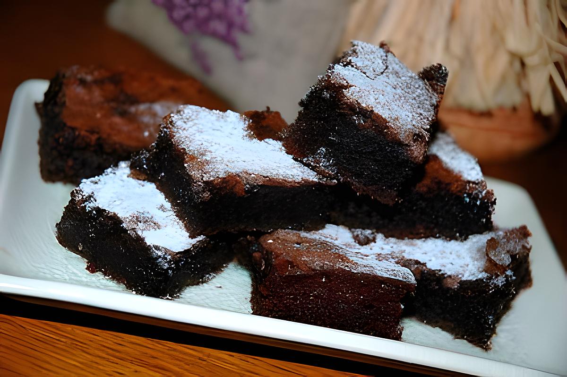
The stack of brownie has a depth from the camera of 12.2 inches.
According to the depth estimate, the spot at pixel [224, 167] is 11.6 inches from the camera.
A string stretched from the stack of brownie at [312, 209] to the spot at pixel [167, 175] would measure 2.1 inches.
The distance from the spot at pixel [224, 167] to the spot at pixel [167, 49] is 2.6 inches.
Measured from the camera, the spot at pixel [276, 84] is 12.5 inches away.
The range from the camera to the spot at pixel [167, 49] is 13.1 inches.
